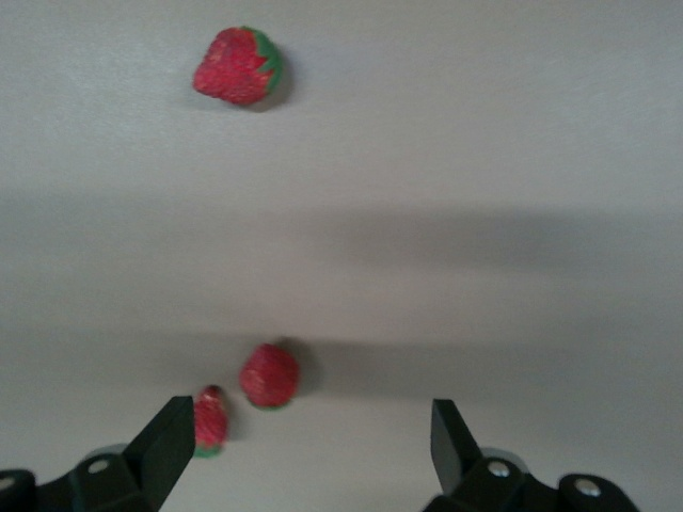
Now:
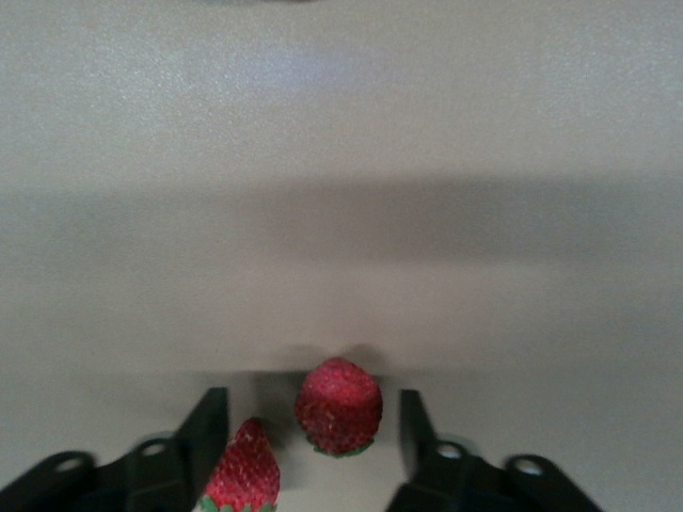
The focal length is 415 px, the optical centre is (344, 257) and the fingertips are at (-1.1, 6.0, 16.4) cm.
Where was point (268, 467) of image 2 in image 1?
[220, 419]
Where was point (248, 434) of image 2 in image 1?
[208, 396]
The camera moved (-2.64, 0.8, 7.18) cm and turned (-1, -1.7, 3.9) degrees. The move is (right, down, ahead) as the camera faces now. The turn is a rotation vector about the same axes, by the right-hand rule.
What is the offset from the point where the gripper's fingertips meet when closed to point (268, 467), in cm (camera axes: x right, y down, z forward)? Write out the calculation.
Same point in image 1: (220, 419)
Lens distortion: small
Without the rotation = (220, 419) rotated by (1, 1.7, -3.9) degrees = (245, 417)
Disparity in y = 417 - 467 = -50 px
Pixels from centre = 417 - 257 = 160 px
Depth = (focal length * move down - pixels from centre * move ahead) / disparity = (415 * 0.8 - 160 * 7.18) / (-50) = (332 - 1148.8) / (-50) = -816.8 / (-50) = 16.3 cm
Right of the camera = (x - centre x) * depth / focal length = (268 - 344) * 16.3 / 415 = -3.0 cm
Down from the camera = (y - centre y) * depth / focal length = (467 - 257) * 16.3 / 415 = 8.2 cm
From the fingertips = (right, down, depth) - fingertips = (-3.0, 8.2, 16.3) - (-1.1, 6.0, 16.4) = (-1.9, 2.2, -0.1) cm
Between the fingers? no
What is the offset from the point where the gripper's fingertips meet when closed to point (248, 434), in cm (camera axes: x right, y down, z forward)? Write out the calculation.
Same point in image 1: (208, 396)
Lens distortion: small
Without the rotation = (208, 396) rotated by (1, 1.7, -3.9) degrees = (232, 395)
Disparity in y = 395 - 434 = -39 px
Pixels from centre = 395 - 257 = 138 px
Depth = (focal length * move down - pixels from centre * move ahead) / disparity = (415 * 0.8 - 138 * 7.18) / (-39) = (332 - 990.84) / (-39) = -658.84 / (-39) = 16.9 cm
Right of the camera = (x - centre x) * depth / focal length = (248 - 344) * 16.9 / 415 = -3.9 cm
Down from the camera = (y - centre y) * depth / focal length = (434 - 257) * 16.9 / 415 = 7.2 cm
From the fingertips = (right, down, depth) - fingertips = (-3.9, 7.2, 16.9) - (-1.1, 6.0, 16.4) = (-2.8, 1.2, 0.5) cm
Between the fingers? maybe
